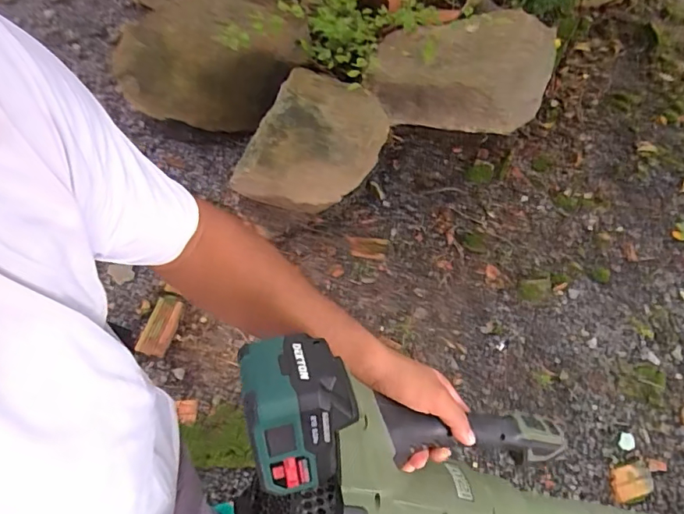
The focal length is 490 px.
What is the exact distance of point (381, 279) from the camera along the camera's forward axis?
1682mm

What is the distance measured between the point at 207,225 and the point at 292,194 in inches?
45.65

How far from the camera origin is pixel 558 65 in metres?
2.332

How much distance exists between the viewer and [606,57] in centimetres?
241.4

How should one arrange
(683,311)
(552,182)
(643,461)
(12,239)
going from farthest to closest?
(552,182), (683,311), (643,461), (12,239)

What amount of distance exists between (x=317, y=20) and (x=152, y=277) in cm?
108.5

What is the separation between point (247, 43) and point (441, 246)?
95.4 cm

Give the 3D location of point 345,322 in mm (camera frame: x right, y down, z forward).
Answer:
(4, 65, 490)

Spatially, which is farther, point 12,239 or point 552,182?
point 552,182

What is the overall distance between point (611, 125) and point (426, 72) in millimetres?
887

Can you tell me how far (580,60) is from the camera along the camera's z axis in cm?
243.0

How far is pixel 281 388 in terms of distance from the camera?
377 millimetres

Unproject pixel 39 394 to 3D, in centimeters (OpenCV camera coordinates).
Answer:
(-17.7, 8.0, 28.8)

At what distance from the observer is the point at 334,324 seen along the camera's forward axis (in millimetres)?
482

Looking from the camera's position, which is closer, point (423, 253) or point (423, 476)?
point (423, 476)

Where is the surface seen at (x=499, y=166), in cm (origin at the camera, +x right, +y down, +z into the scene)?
(61.3, -35.2, 191.6)

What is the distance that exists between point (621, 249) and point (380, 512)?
1621 mm

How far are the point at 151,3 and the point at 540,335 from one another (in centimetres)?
210.7

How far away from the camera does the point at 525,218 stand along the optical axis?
5.997 feet

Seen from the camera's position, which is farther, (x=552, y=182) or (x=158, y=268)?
(x=552, y=182)

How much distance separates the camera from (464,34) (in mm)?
1857

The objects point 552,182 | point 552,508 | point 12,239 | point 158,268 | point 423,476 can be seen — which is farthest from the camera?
point 552,182

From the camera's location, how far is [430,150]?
79.54 inches
